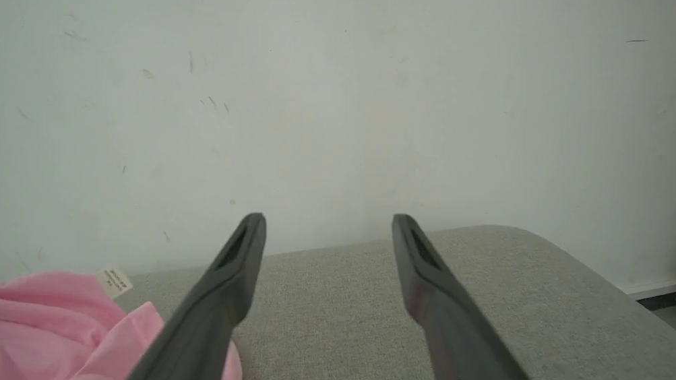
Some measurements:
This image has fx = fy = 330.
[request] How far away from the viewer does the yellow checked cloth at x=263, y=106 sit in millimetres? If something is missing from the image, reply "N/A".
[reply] N/A
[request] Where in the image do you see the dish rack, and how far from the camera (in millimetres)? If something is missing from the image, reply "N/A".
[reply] N/A
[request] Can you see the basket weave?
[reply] no
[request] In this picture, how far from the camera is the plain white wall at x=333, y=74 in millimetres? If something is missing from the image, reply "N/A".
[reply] ~487 millimetres
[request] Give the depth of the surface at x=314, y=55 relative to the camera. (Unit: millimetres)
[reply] ~474 millimetres
